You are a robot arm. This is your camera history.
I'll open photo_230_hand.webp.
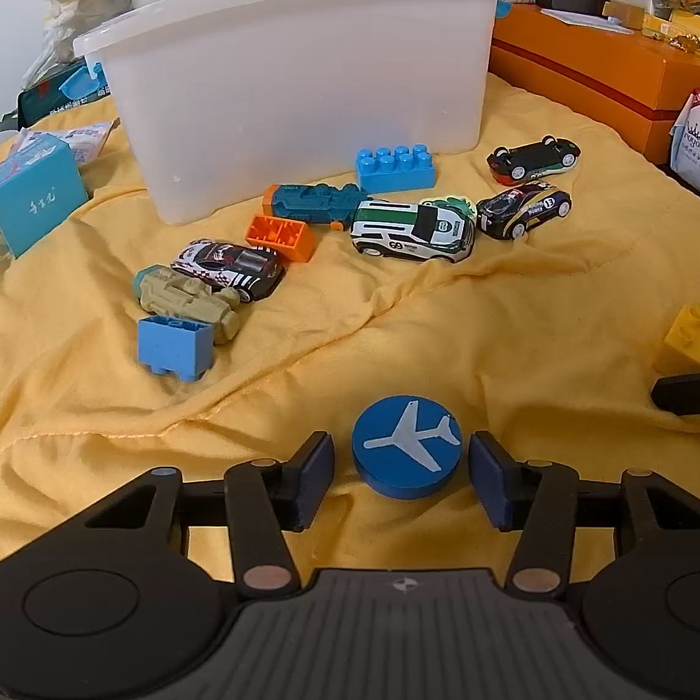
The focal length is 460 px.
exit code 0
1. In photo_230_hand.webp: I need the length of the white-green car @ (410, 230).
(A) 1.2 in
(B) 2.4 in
B
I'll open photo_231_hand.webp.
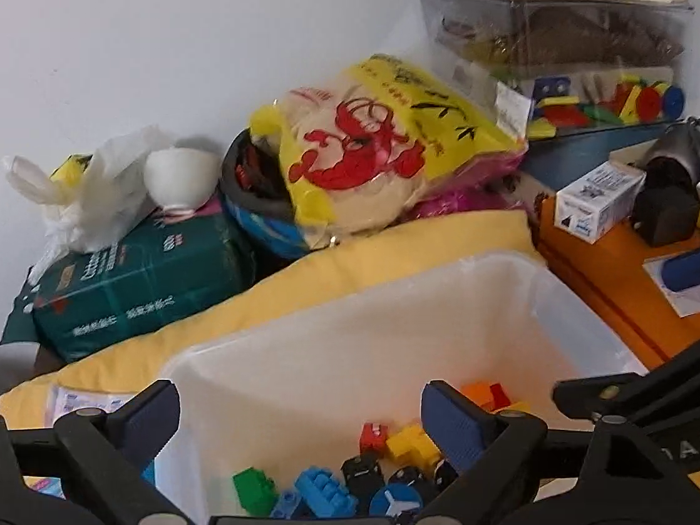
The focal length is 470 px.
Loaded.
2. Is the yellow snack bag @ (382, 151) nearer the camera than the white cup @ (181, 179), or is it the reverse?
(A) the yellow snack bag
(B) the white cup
A
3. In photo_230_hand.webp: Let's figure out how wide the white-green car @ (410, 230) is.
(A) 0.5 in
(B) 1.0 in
B
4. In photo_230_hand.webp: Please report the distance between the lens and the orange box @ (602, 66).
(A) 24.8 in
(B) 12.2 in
B
